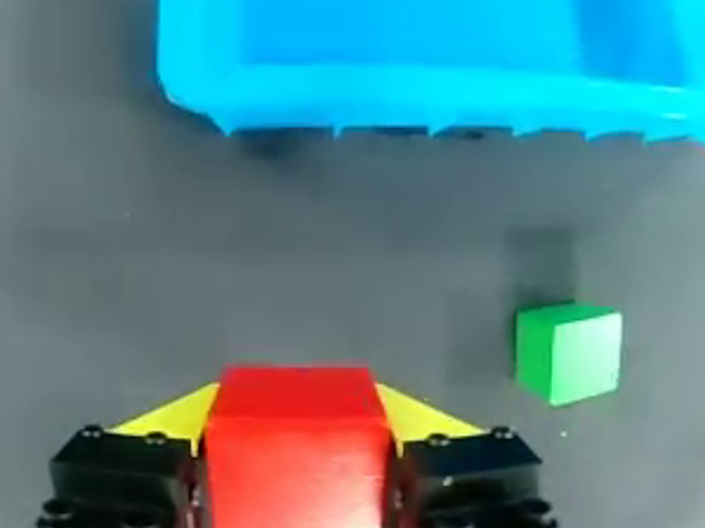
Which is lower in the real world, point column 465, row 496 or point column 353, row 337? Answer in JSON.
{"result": "point column 353, row 337"}
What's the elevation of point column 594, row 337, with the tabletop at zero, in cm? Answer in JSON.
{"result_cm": 2.9}
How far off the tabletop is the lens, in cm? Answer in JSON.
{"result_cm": 17.1}
